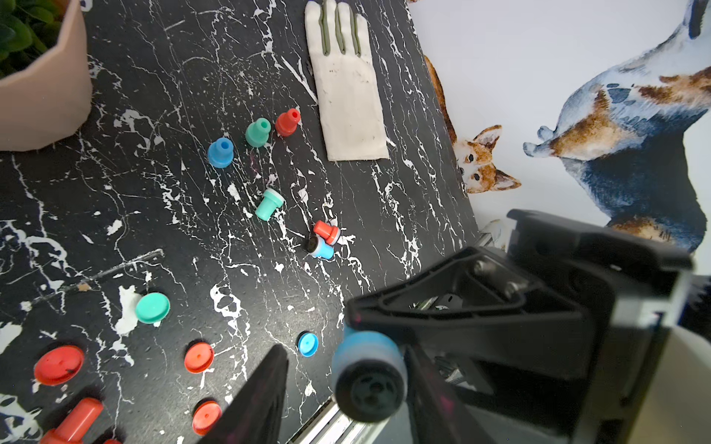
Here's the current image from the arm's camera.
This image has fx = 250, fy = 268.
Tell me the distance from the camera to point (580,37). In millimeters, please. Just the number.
416
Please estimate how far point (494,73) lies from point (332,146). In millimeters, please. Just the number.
403
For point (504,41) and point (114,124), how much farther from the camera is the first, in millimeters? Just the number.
250
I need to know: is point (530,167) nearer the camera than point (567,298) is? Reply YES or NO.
NO
